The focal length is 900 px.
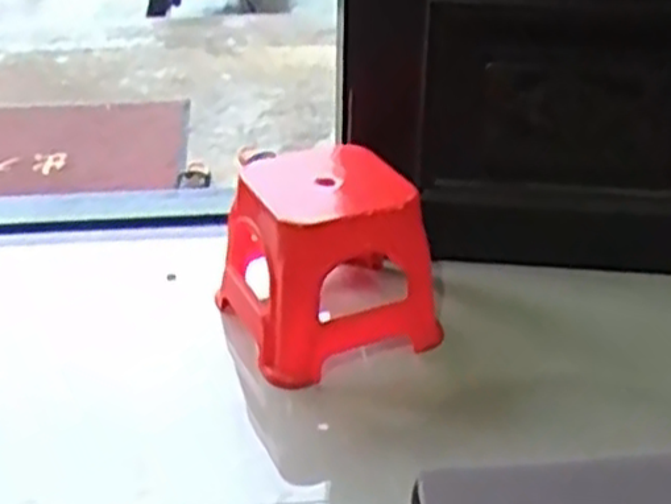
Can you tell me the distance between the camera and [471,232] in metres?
1.711

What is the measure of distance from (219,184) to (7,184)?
64.1 cm

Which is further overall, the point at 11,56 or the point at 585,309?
the point at 11,56

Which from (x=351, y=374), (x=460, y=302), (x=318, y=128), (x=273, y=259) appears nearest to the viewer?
(x=273, y=259)

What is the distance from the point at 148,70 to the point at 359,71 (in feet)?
4.284

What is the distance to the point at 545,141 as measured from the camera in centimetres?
167.9

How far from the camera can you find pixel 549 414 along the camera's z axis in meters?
1.418

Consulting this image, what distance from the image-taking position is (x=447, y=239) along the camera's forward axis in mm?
1725

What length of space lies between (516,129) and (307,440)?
66.9 cm

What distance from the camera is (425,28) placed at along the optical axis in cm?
141.7

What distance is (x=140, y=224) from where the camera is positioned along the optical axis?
6.364 ft

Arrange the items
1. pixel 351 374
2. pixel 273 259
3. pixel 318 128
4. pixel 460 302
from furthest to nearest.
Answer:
pixel 318 128
pixel 460 302
pixel 351 374
pixel 273 259

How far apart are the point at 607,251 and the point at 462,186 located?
0.971 feet

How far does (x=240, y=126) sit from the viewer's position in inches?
97.25

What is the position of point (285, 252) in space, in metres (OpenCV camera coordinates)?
(-0.075, 0.001, 1.360)

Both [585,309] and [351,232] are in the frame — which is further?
[585,309]

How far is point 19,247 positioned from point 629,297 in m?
1.291

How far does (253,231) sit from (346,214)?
0.168 meters

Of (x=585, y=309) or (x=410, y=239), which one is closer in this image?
(x=410, y=239)

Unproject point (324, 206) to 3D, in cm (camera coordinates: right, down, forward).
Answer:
(-1.7, -7.1, 141.7)

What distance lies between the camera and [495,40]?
1501 mm

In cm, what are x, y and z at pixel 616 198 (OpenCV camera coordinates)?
(50.9, -9.7, 163.2)

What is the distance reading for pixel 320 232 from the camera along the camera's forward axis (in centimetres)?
136.3
